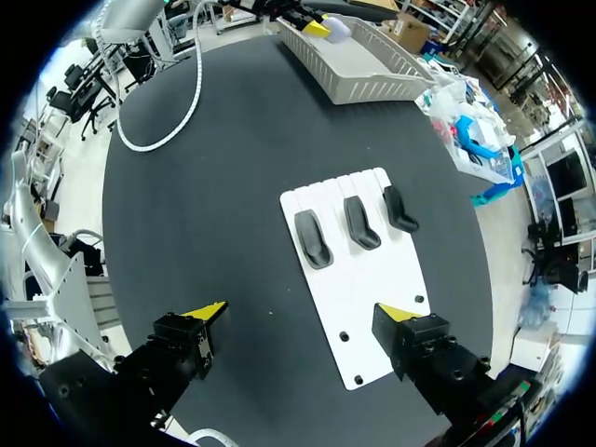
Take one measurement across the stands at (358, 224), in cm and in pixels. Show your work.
Physical size ≈ 6.8 cm
Opposite edges: (345, 198), (371, 250)
Size in pixels = √((371 - 345)² + (250 - 198)²) = 58 px
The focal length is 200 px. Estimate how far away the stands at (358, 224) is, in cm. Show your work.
Distance = focal length × physical size / size in pixels = 200 × 6.8 / 58 = 23.4 cm
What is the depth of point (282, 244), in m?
0.249
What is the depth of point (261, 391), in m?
0.216
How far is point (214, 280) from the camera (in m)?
0.237
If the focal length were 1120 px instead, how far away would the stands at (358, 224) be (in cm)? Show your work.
Distance = focal length × physical size / size in pixels = 1120 × 6.8 / 58 = 131.3 cm
